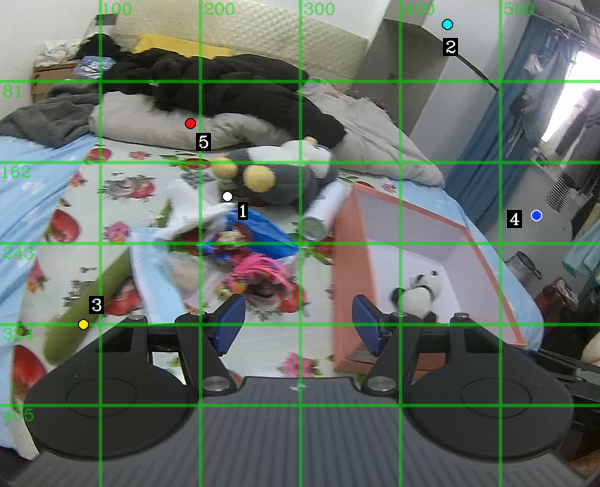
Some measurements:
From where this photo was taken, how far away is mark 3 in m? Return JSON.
{"estimate_m": 0.25}

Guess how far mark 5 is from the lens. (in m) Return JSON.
{"estimate_m": 0.67}

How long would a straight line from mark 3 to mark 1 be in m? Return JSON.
{"estimate_m": 0.38}

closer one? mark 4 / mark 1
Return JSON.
{"estimate": "mark 1"}

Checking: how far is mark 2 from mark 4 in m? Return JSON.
{"estimate_m": 1.65}

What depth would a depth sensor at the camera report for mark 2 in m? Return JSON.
{"estimate_m": 1.30}

